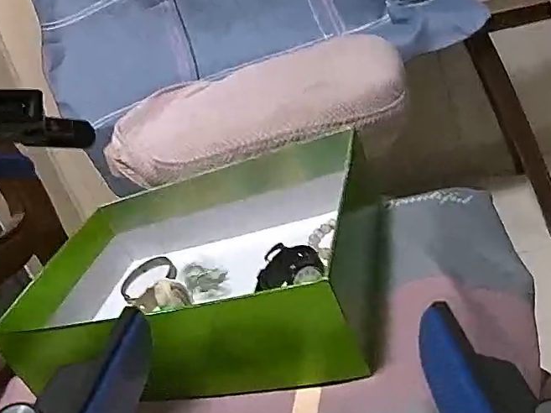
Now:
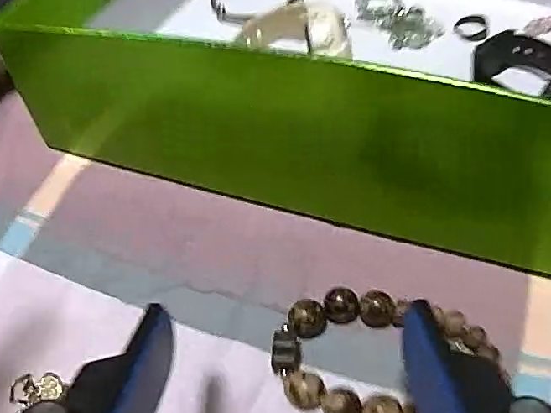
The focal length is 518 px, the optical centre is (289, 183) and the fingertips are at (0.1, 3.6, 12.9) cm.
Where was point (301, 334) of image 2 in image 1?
out of view
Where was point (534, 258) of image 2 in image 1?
[300, 379]
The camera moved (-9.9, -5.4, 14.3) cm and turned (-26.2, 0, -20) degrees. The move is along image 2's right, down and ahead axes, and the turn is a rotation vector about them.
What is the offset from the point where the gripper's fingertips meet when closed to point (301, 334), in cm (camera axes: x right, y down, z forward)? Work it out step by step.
Same point in image 1: out of view, so can't triangulate
Depth by eye ≈ 15.9 cm
Right of the camera ≈ 0.4 cm
Down from the camera ≈ 4.8 cm
Offset = (right, down, depth) − fingertips = (0.4, 4.8, 15.9) − (0.1, 3.6, 12.9) = (0.3, 1.2, 3.0) cm
Would closing now pinch that exact spot? no
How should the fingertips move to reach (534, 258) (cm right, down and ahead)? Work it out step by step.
Same point in image 1: (300, 379)
Lens distortion: too large to triangulate
Depth by eye ≈ 16.0 cm
Right of the camera ≈ 8.3 cm
Down from the camera ≈ 2.5 cm
Offset = (right, down, depth) − fingertips = (8.3, 2.5, 16.0) − (0.1, 3.6, 12.9) = (8.2, -1.1, 3.1) cm
Would closing now pinch that exact spot? no
